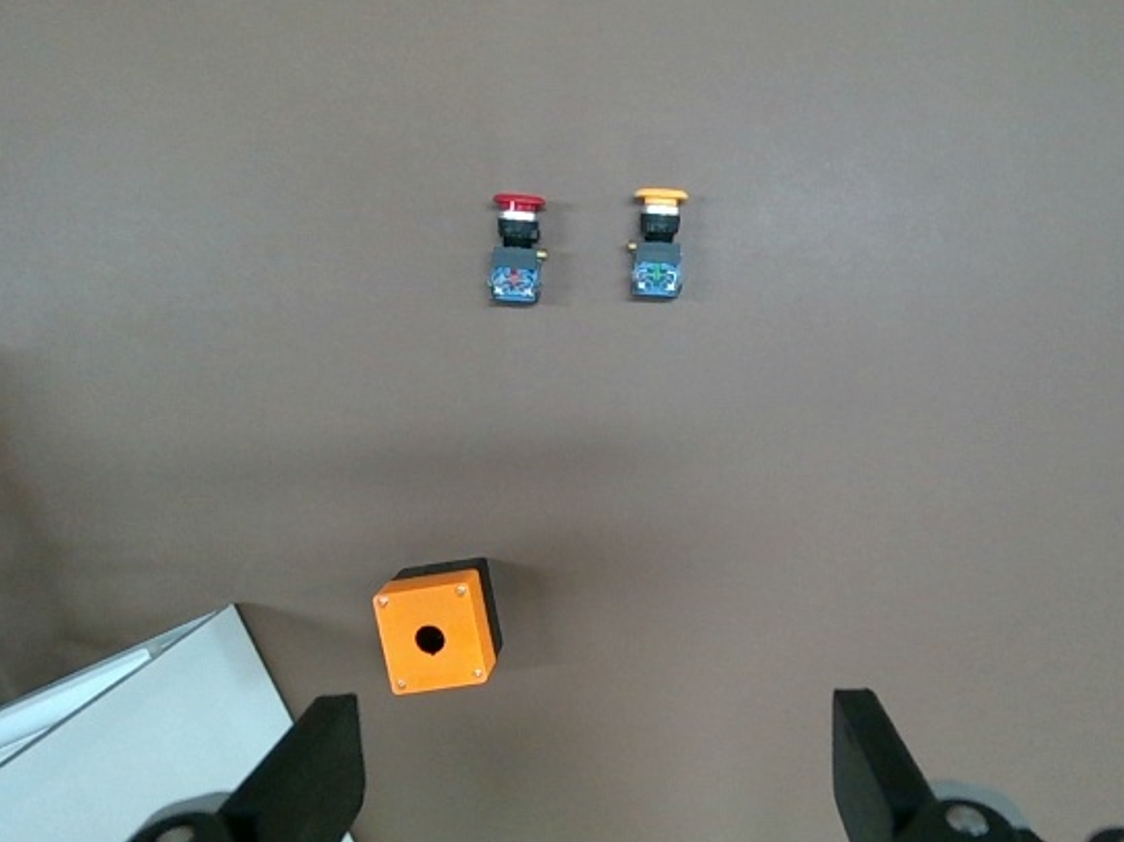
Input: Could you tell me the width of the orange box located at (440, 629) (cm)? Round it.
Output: 8 cm
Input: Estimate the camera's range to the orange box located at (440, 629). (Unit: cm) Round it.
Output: 58 cm
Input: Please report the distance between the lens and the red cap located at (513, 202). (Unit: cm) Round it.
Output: 58 cm
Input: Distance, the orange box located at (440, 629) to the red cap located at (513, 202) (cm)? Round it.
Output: 31 cm
